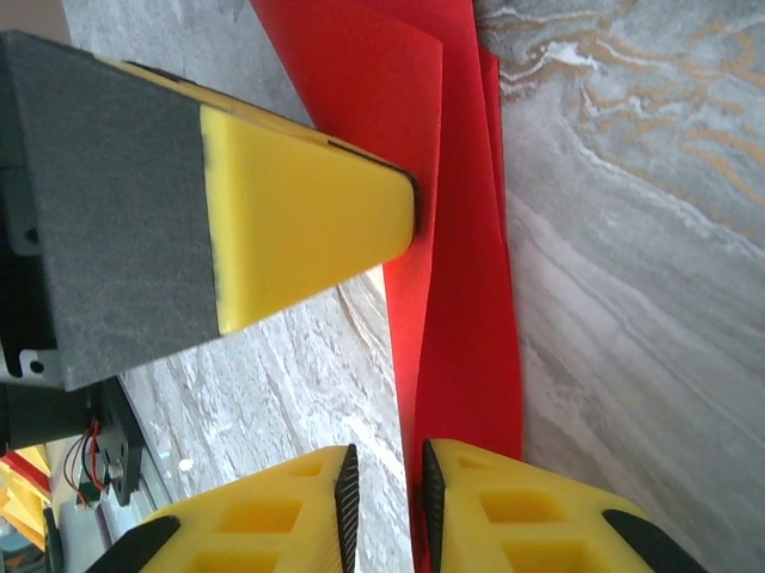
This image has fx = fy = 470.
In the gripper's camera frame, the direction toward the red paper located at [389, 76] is up.
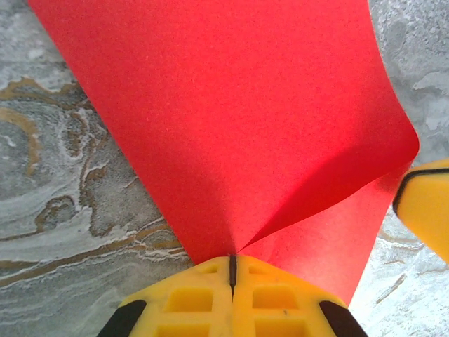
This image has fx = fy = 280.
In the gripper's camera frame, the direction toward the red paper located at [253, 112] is up.
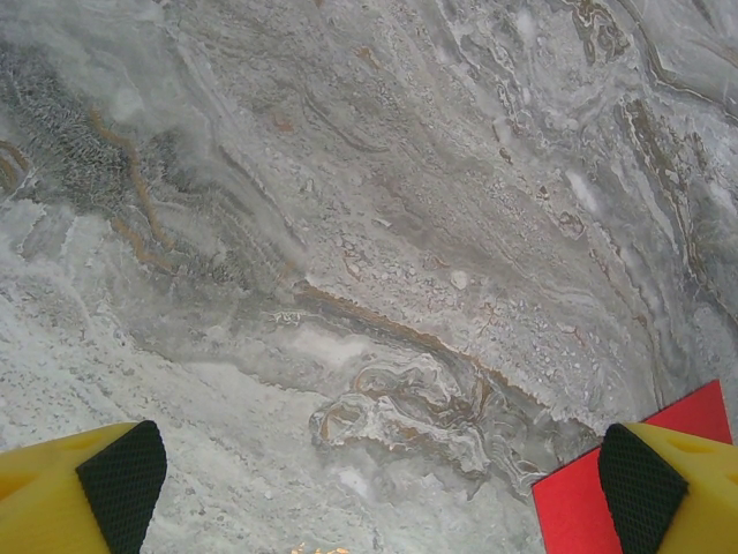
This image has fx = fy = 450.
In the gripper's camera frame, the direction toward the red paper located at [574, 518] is down.
